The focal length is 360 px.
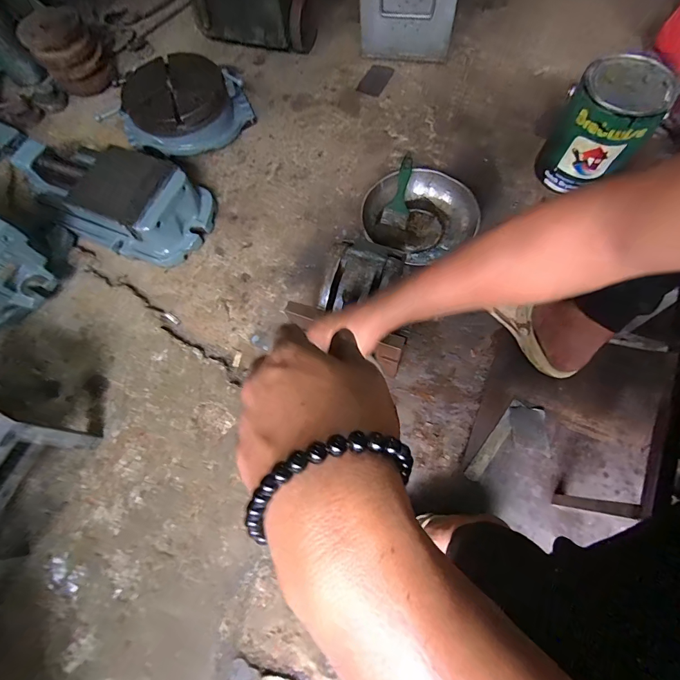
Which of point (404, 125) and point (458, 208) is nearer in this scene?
point (458, 208)

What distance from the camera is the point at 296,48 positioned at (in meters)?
1.097

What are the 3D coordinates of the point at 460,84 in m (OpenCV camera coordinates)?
(0.356, -0.759, 1.068)

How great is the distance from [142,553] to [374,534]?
2.186 ft

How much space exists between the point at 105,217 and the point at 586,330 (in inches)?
38.17

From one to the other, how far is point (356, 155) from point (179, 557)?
962 millimetres

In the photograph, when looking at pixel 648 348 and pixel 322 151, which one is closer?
pixel 648 348

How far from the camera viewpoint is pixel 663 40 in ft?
2.972

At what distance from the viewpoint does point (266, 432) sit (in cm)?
15.1

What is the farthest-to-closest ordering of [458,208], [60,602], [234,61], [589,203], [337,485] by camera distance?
[234,61]
[458,208]
[60,602]
[589,203]
[337,485]

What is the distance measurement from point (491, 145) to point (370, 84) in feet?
1.348

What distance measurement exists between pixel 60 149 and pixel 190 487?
3.599ft

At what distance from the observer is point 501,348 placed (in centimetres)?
70.8

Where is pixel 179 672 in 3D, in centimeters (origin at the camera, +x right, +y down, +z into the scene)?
(-24.7, 51.4, 55.7)

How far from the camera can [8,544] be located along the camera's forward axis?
0.616 m

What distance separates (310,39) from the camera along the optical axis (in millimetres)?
1079

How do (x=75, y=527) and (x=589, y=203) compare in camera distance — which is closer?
(x=589, y=203)

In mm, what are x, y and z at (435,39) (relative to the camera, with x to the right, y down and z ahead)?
(273, -856, 1027)

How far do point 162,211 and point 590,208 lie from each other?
0.784 m

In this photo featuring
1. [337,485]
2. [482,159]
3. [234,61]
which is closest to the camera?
[337,485]

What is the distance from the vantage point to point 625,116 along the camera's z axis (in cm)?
65.7

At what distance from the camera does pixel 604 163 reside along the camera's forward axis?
29.03 inches

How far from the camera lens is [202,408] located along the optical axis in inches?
27.28
